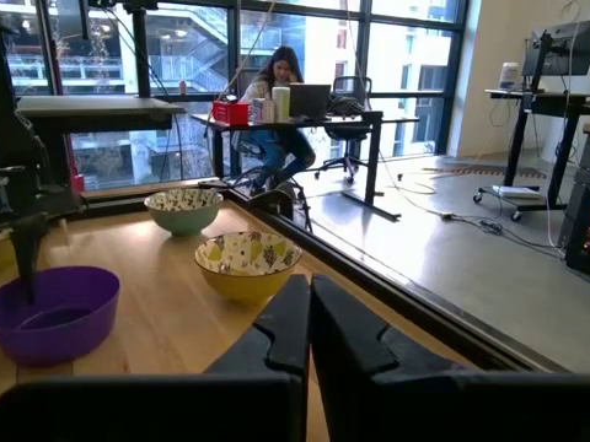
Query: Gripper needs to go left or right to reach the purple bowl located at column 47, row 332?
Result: left
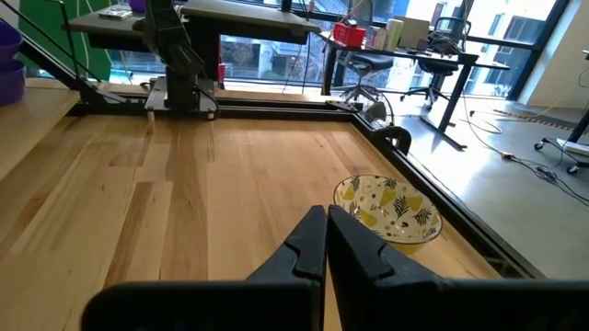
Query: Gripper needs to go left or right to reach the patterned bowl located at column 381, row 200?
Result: right
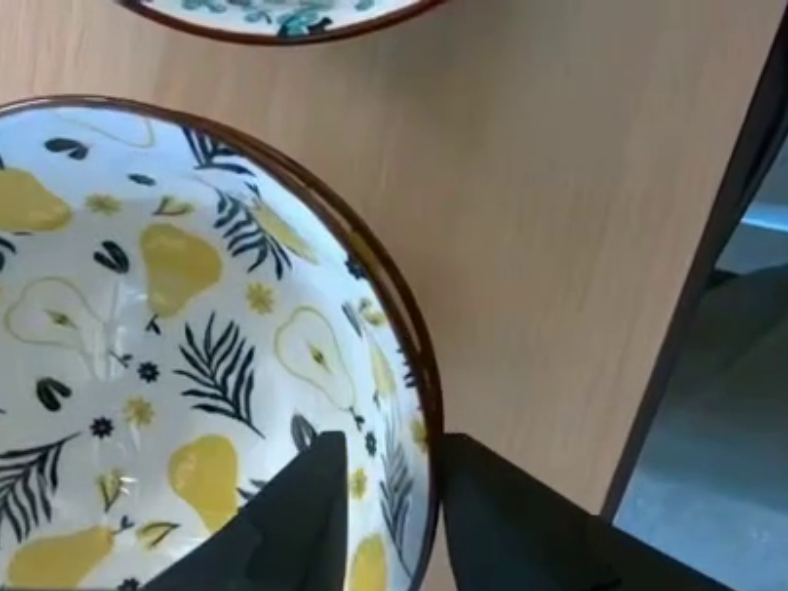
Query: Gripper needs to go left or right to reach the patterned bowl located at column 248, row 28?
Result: left
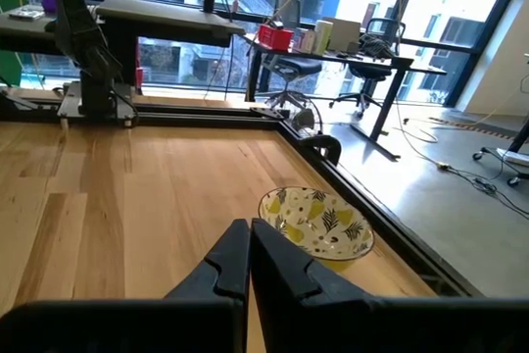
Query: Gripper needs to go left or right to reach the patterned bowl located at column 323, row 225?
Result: right
